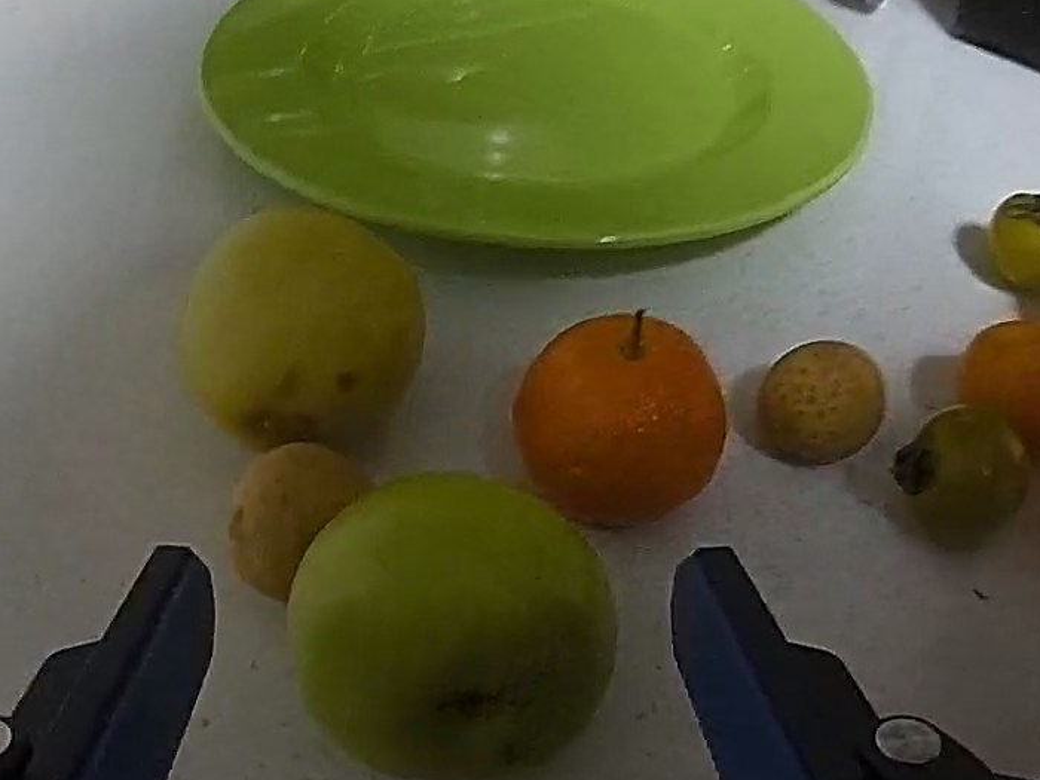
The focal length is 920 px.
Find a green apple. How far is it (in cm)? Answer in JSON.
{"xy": [447, 609], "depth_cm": 11.8}
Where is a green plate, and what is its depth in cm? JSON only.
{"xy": [455, 80], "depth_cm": 29.5}
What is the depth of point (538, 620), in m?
0.120
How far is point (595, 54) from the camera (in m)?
0.311
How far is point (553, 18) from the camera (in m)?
0.331
